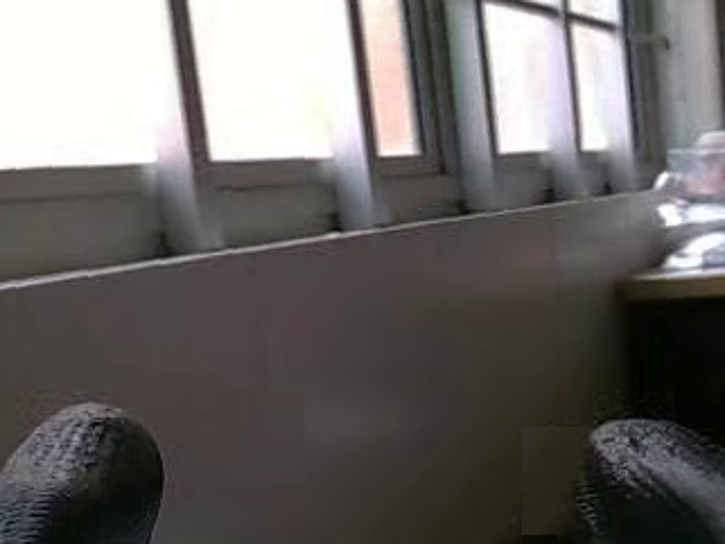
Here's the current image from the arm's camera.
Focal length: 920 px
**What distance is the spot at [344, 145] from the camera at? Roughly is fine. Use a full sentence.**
The scene depth at the spot at [344, 145] is 68 centimeters.

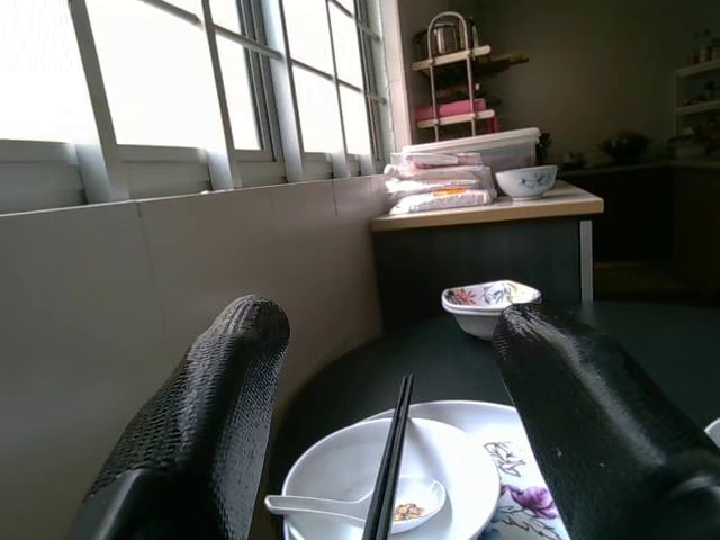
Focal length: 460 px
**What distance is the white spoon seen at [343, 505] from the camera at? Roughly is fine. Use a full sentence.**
The scene depth at the white spoon seen at [343, 505] is 27 centimeters.

